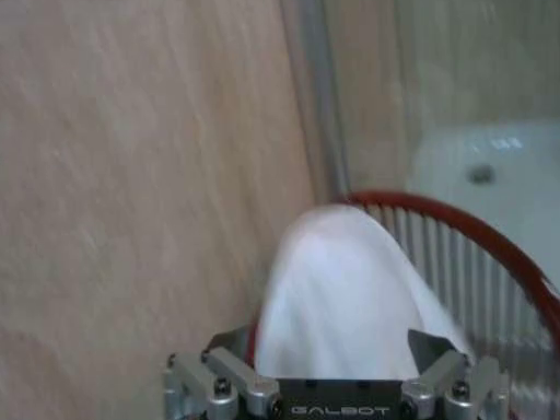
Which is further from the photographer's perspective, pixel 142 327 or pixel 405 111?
pixel 405 111

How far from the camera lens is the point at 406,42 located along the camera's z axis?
401 mm

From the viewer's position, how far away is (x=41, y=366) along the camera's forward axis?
0.748 feet

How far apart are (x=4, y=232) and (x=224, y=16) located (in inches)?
9.06

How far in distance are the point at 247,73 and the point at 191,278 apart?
0.171 m

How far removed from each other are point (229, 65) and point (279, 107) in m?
0.091

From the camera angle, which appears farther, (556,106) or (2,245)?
(556,106)

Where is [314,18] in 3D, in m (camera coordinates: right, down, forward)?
(0.041, -0.170, 0.425)

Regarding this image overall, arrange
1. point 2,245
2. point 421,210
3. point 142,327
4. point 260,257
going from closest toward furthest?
point 2,245, point 142,327, point 421,210, point 260,257

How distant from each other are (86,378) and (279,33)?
33.1cm

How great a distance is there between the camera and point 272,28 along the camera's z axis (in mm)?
424

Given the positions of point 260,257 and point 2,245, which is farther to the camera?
point 260,257

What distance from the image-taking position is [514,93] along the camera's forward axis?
36.3 centimetres

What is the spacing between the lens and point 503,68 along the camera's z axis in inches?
14.27

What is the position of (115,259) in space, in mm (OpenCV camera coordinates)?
(-117, 27, 266)

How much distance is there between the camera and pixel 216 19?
34.6 centimetres

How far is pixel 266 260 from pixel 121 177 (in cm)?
19.3

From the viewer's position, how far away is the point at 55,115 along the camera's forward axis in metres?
0.233

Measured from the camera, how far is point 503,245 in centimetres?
27.0

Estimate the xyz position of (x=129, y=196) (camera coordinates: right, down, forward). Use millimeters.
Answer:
(-110, -7, 276)

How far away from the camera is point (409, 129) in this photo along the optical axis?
0.429 m

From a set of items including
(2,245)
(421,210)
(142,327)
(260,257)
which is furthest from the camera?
(260,257)

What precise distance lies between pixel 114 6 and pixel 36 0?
0.049 metres
